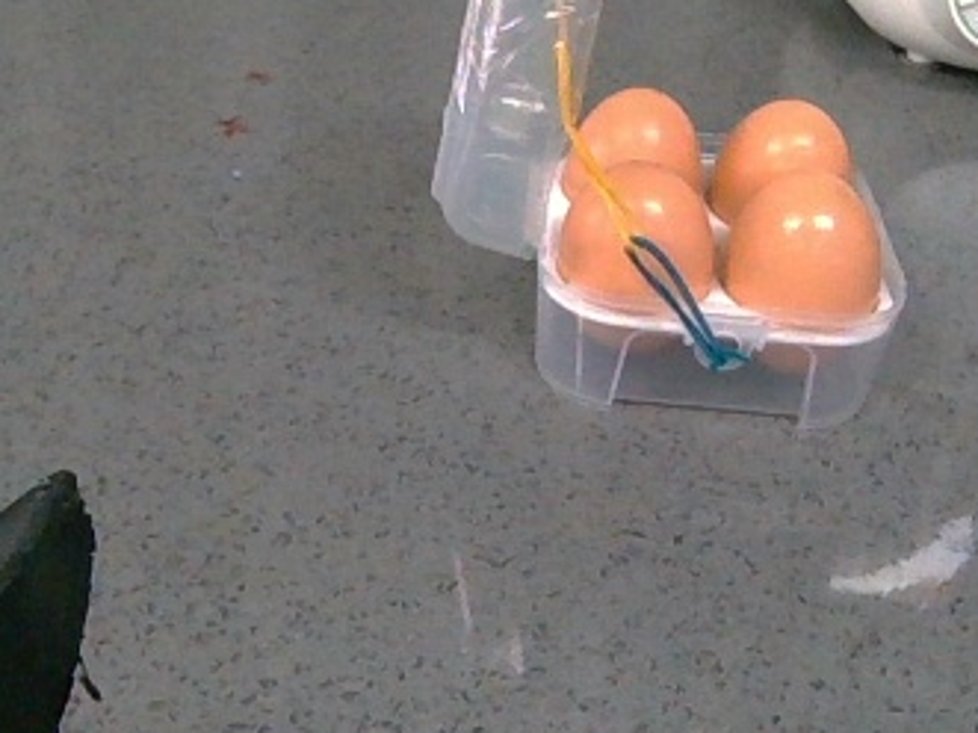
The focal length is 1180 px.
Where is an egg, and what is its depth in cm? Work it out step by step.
Position in the image: (784, 134)
Endpoints: (713, 176), (837, 128)
Size in the image = √((837 - 713)² + (176 - 128)²) = 133 px
Actual size ≈ 3.8 cm
Depth = focal length · actual size / size in the image = 1180 · 3.8 / 133 = 33.7 cm
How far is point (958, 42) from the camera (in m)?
0.50
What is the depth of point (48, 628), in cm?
9.1
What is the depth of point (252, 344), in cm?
34.1
